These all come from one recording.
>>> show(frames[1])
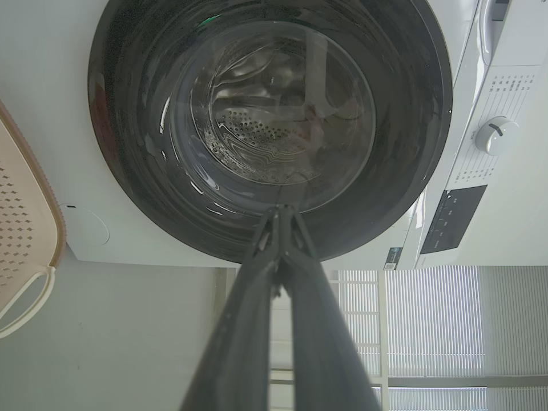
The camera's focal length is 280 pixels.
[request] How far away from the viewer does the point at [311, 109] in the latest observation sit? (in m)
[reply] 0.436
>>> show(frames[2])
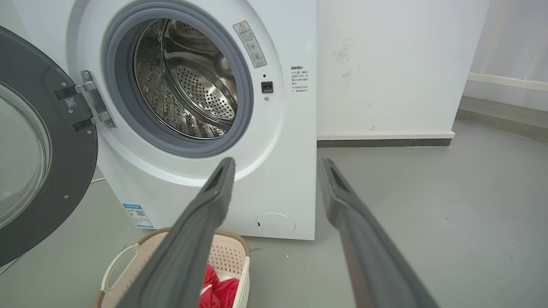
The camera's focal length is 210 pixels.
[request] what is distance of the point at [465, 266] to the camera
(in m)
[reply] 0.546
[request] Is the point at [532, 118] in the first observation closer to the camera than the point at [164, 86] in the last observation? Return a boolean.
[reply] True
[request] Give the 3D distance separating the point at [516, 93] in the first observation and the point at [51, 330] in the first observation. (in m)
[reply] 0.964
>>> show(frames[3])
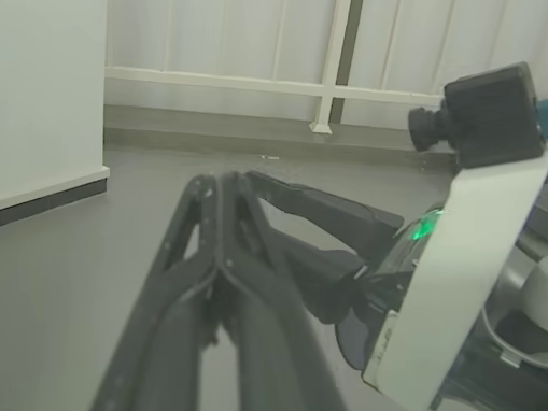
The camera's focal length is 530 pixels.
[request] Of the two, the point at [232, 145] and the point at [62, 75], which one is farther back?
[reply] point at [232, 145]
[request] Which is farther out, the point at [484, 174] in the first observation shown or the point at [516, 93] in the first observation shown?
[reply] point at [484, 174] in the first observation shown
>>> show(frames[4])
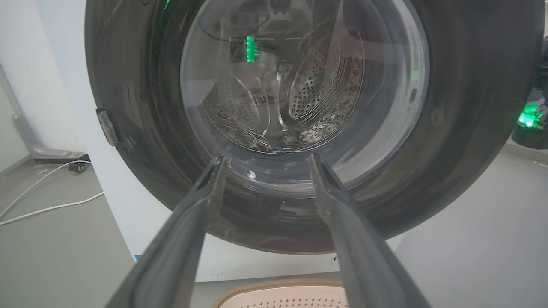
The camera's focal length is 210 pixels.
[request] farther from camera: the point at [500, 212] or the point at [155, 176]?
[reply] point at [500, 212]
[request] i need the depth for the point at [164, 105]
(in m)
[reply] 0.278
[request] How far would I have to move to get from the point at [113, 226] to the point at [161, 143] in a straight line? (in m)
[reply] 0.584
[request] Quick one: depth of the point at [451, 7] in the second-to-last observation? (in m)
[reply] 1.797
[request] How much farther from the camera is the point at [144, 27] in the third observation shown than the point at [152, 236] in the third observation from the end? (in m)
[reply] 1.260
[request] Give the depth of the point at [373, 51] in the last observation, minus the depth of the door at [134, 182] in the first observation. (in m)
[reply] -0.138
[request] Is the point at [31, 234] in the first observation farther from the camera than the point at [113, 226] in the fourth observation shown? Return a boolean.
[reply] False
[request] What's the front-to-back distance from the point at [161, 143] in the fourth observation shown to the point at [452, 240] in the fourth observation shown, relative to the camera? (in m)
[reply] 0.379
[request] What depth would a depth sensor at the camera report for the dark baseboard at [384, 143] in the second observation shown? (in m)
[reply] 1.050
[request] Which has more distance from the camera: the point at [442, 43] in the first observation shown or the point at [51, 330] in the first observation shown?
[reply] point at [51, 330] in the first observation shown
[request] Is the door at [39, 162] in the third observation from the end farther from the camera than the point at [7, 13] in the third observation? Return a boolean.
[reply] False
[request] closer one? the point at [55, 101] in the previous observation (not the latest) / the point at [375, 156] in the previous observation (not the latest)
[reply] point at [55, 101] in the previous observation (not the latest)
